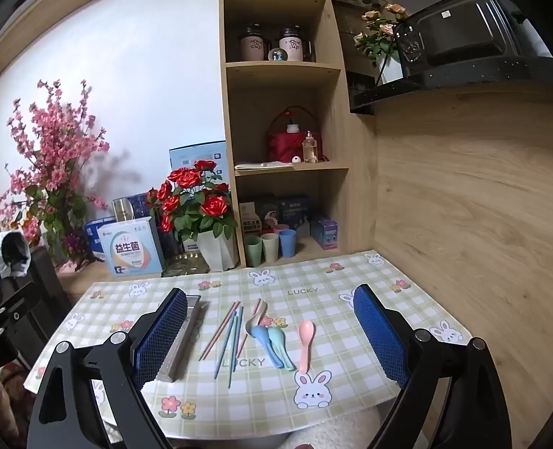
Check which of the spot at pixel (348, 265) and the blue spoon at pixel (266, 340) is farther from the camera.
The spot at pixel (348, 265).
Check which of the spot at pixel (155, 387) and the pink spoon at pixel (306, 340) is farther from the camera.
The pink spoon at pixel (306, 340).
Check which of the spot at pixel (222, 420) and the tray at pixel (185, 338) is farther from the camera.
The tray at pixel (185, 338).
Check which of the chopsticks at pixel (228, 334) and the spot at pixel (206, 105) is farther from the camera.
The spot at pixel (206, 105).
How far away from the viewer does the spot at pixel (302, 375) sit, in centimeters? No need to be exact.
Around 38 cm.
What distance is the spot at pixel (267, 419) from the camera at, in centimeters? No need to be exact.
Around 28 cm.
